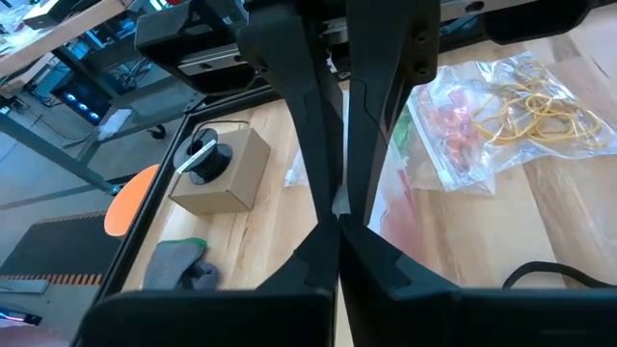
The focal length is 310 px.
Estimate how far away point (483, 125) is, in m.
0.325
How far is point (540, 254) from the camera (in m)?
0.244
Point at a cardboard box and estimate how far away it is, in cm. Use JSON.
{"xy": [226, 196], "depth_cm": 38.5}
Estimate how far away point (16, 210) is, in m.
2.808
